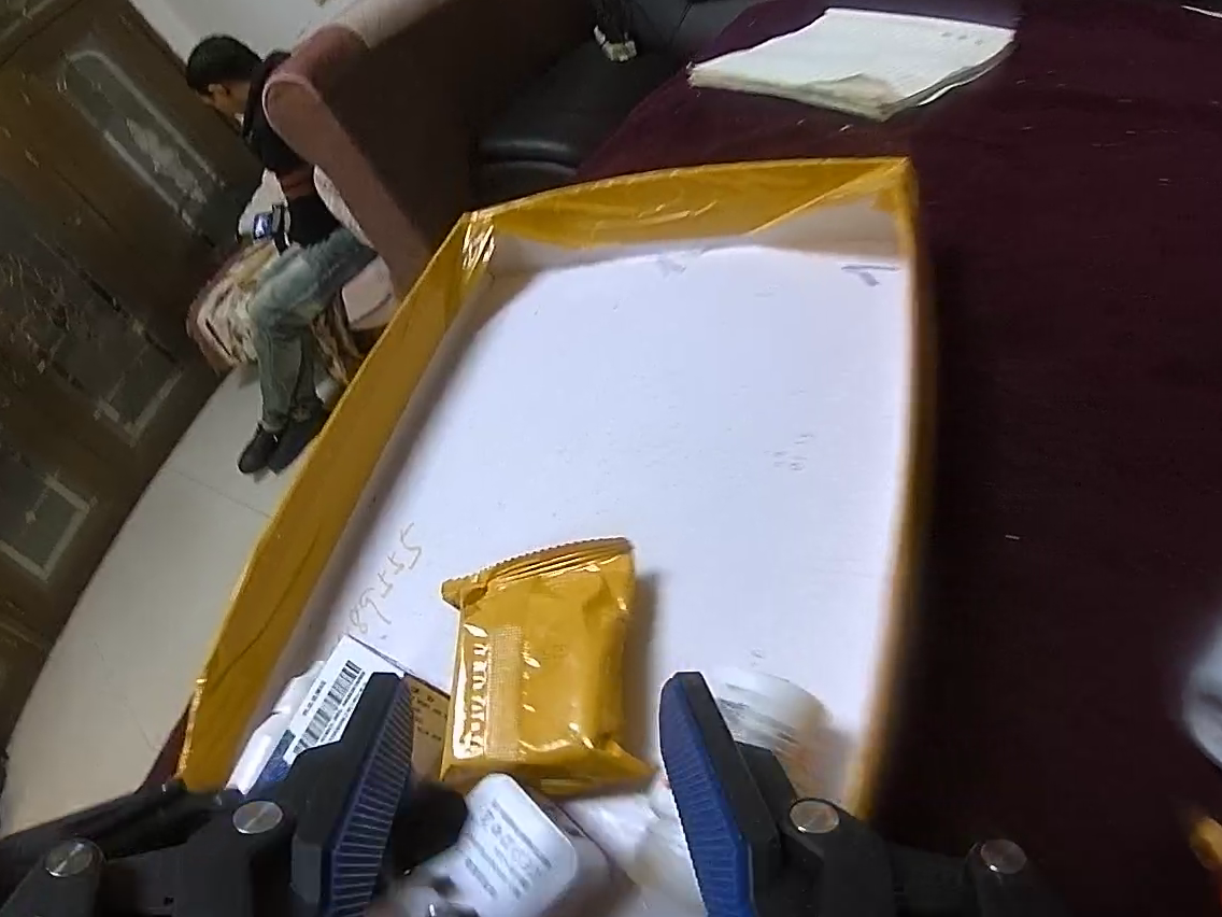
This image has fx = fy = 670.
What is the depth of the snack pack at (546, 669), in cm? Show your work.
Physical size ≈ 5.0 cm
Edges: (453, 676), (625, 664)
Size in the image = sqrt((625 - 453)^2 + (676 - 664)^2) = 172 px
Depth = focal length * physical size / size in the image = 670 * 5.0 / 172 = 19.5 cm
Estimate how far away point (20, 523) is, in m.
2.269
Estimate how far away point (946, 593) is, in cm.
16.0
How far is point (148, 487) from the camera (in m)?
2.575
